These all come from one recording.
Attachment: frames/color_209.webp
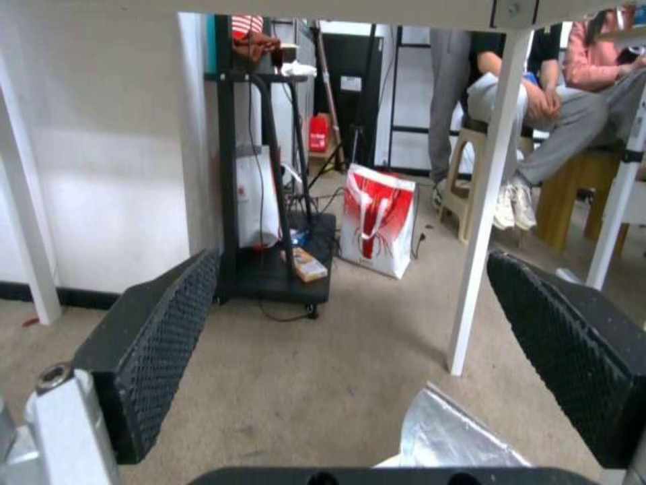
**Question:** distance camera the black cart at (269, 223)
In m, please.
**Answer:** 1.196

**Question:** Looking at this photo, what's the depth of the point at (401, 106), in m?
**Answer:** 2.627

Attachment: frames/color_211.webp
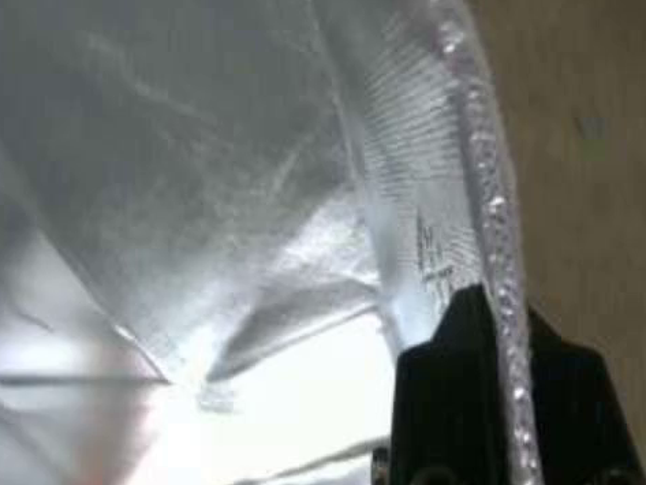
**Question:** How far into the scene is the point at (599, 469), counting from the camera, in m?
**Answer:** 0.092

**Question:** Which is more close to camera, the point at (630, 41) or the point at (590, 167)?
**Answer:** point at (590, 167)

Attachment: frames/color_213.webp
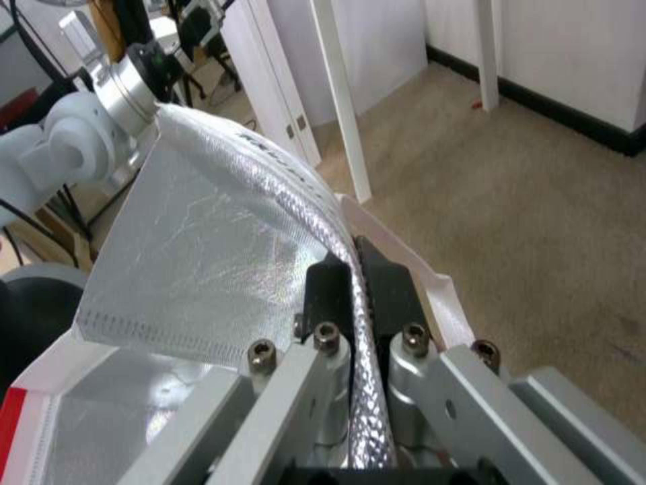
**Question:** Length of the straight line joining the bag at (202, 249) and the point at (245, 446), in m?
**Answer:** 0.145

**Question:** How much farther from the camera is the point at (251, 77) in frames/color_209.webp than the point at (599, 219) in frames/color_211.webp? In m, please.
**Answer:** 0.433

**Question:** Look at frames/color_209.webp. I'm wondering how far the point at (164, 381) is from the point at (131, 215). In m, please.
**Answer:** 1.038

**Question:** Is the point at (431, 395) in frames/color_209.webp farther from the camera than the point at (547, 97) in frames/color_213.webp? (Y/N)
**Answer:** N

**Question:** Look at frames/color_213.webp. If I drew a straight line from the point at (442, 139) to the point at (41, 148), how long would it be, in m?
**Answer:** 1.134

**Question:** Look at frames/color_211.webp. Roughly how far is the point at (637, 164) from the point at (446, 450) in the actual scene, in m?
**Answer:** 0.546

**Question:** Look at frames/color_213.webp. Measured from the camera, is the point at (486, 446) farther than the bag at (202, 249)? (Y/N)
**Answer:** N

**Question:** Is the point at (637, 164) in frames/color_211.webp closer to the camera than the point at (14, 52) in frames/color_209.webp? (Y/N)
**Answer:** Y

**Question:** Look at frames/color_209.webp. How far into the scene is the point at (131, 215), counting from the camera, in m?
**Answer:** 0.966

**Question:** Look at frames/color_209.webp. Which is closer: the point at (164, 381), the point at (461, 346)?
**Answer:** point at (164, 381)

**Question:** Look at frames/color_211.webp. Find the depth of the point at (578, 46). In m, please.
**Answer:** 0.673

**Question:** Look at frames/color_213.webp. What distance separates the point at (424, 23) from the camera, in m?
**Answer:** 1.453

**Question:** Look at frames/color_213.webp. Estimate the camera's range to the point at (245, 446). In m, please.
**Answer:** 0.063

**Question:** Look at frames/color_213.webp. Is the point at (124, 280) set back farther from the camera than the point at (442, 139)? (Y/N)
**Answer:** N

